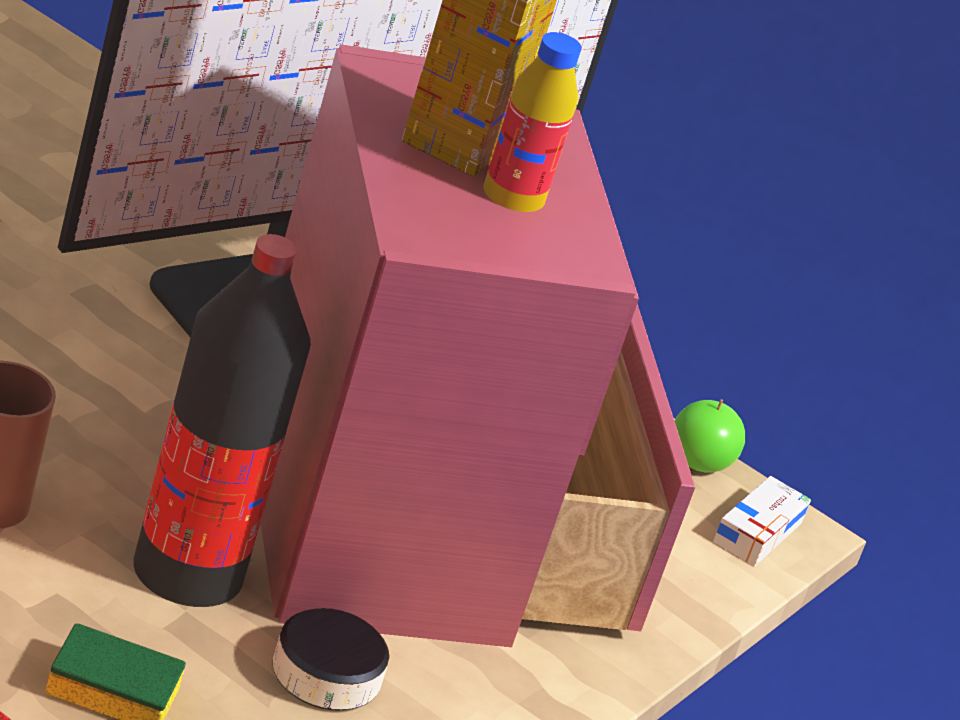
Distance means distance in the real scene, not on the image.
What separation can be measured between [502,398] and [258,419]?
182 millimetres

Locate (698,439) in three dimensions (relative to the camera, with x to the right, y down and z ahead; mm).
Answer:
(188, 68, 2824)

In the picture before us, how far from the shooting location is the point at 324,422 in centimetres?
246.5

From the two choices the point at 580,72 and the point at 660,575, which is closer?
the point at 660,575

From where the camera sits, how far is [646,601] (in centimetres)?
261.2

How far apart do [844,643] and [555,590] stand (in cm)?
153.7

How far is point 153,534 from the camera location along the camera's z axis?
8.252 feet

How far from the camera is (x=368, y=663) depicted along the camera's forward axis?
2.477m

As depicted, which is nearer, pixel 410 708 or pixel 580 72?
pixel 410 708

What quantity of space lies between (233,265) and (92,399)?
0.825 ft

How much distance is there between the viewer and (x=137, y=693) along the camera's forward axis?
239.3 centimetres

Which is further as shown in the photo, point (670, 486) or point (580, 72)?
point (580, 72)

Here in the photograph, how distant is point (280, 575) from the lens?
2545 millimetres

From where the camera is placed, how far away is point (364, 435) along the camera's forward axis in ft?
8.026

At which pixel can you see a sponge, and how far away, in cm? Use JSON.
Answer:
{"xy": [114, 676], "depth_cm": 240.2}

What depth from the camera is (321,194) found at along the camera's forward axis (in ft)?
8.441

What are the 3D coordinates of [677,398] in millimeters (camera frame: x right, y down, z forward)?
(266, 52, 4418)

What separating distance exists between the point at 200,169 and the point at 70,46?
511 mm

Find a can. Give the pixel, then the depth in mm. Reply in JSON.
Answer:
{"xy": [330, 659], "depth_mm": 2469}
